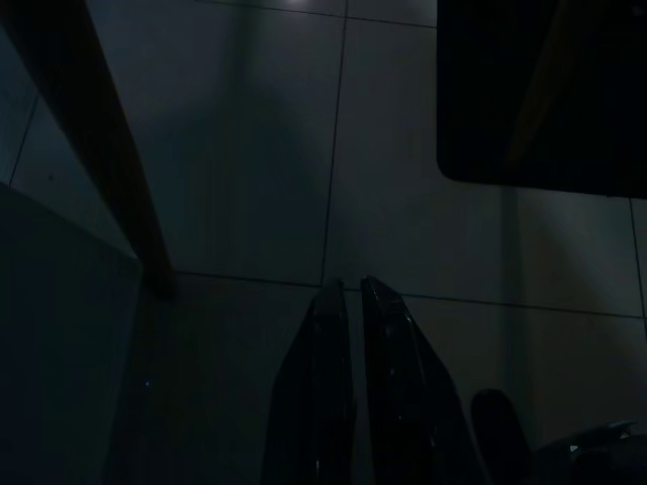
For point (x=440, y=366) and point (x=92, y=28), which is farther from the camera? Point (x=92, y=28), by depth.
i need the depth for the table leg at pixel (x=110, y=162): Roughly 37.1 cm.
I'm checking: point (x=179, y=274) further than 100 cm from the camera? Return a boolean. False
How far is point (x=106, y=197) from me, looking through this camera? Depth: 42.0 cm.
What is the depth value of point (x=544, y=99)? About 61.5 cm.
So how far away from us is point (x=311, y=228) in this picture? Somewhere near 74.9 cm.
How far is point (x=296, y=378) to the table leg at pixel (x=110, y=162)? About 36.8 cm, straight-line.
